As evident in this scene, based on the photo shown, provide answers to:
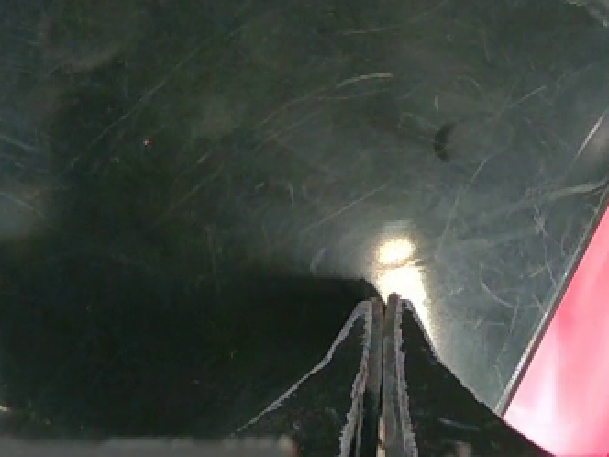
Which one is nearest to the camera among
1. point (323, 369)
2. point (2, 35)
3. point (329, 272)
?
point (323, 369)

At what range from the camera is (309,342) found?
0.519ft

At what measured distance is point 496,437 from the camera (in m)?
0.083

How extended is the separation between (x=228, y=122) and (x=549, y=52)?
79 mm

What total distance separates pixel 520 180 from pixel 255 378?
77 mm

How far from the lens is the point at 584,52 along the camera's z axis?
0.170 m

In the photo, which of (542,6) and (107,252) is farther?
(542,6)

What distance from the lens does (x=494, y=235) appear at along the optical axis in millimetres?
169

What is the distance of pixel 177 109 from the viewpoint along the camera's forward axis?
147mm

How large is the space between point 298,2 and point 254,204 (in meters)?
0.043

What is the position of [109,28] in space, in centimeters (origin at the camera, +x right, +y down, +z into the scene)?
(-3.7, -3.8, 14.2)

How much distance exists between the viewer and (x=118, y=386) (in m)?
0.148

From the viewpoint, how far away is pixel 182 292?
0.491 feet

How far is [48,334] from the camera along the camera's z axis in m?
0.143

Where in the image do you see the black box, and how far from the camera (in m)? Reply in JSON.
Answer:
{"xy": [160, 55], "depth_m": 0.145}

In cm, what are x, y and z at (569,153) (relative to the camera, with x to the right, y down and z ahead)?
(6.6, -1.9, 17.2)

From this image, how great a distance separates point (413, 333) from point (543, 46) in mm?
83
